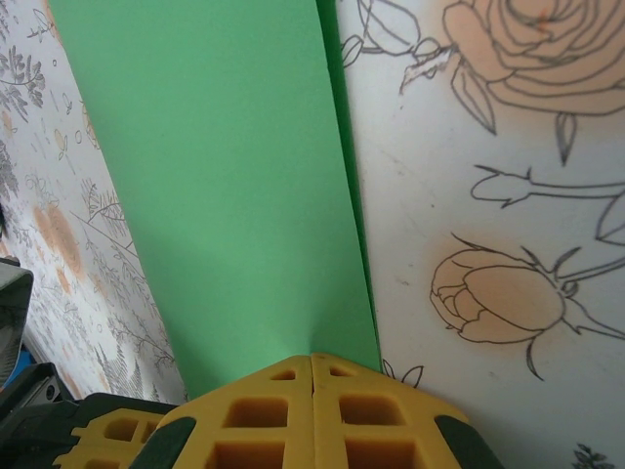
In this image, the depth of the spot at (38, 298) is roughly 37.0 centimeters.
Seen from the camera, of the spot at (162, 265) and the spot at (348, 243) the further one is the spot at (162, 265).
For the spot at (65, 254) versus the spot at (292, 236), the deeper object is the spot at (65, 254).
The z-distance from the camera to the spot at (212, 328) is 12.3 centimeters.
The distance separating the spot at (348, 243) and the spot at (38, 298) is roughly 40.8 centimeters.
